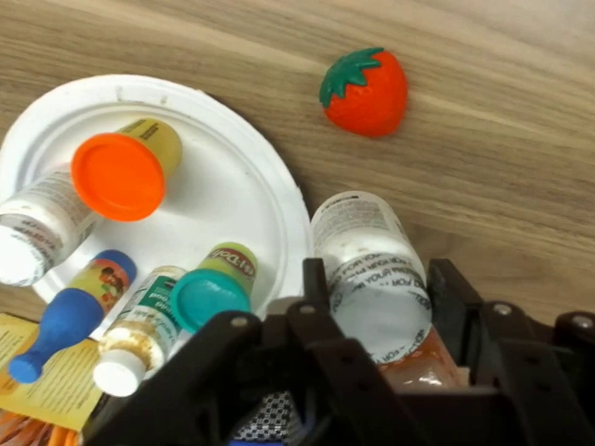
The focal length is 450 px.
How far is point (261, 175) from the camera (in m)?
0.28
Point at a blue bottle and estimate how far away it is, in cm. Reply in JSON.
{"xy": [74, 313], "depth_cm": 27.9}
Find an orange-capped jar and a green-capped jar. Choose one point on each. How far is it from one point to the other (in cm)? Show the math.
Orange-capped jar: pixel (119, 176), depth ≈ 24.9 cm
Green-capped jar: pixel (209, 297), depth ≈ 28.0 cm
Gap across the image ≈ 8.4 cm
Depth gap = 28.0 − 24.9 = 3.1 cm
Total distance = √(gap across the image² + depth gap²) = √(8.4² + 3.1²) = 9.0 cm
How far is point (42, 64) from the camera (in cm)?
27.9
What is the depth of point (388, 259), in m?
0.17
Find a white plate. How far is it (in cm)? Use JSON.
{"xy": [225, 179], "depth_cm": 29.9}
